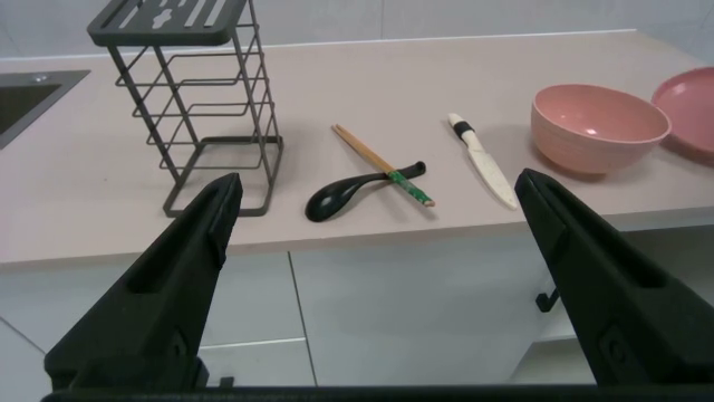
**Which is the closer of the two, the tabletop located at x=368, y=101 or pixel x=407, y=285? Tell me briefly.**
Of the tabletop located at x=368, y=101 and pixel x=407, y=285, the camera is closer to pixel x=407, y=285.

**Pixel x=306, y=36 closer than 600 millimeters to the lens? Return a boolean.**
false

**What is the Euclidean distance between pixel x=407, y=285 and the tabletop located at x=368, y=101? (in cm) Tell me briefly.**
The real-world distance between pixel x=407, y=285 and the tabletop located at x=368, y=101 is approximately 31.7 centimeters.

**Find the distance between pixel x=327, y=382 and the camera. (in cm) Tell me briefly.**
The camera sees pixel x=327, y=382 at a depth of 67.1 centimeters.

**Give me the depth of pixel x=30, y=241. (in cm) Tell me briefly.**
Measured from the camera, pixel x=30, y=241 is 39.1 centimeters away.

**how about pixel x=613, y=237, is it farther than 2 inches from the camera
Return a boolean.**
true

